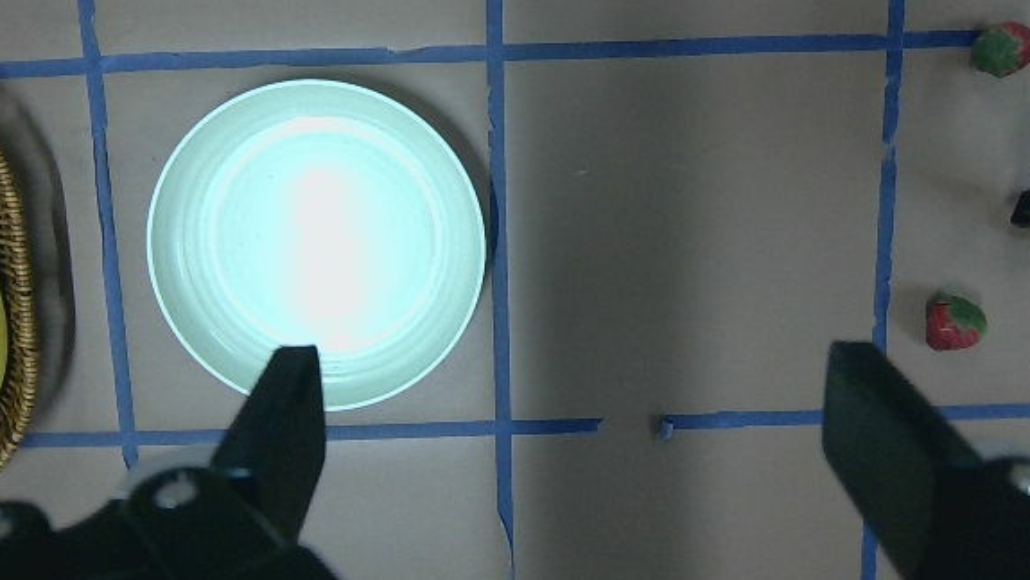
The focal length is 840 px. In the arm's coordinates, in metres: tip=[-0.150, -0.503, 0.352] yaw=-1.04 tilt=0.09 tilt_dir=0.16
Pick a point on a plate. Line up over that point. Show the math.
Plate: pixel (320, 241)
Going straight down, the gripper lands at: (525, 161)
Error right in the image ≈ -0.124 m
Error up in the image ≈ -0.045 m
Image right, in the arm's axes = (cos(yaw), sin(yaw)) = (cos(-1.04), sin(-1.04)) = (0.506, -0.862)
Image up, in the arm's axes = (-sin(yaw), cos(yaw)) = (0.862, 0.506)
Move = error right × image right + error up × image up = -0.124 × (0.506, -0.862) + (-0.045) × (0.862, 0.506) = (-0.102, 0.084) m
New position = tip + move = (-0.150, -0.503) + (-0.102, 0.084) = (-0.252, -0.419) m
Length of the move = √((-0.102)² + 0.084²) = 0.132 m
Lined up already (within 0.02 m)? 0.132 ≥ 0.02, so no
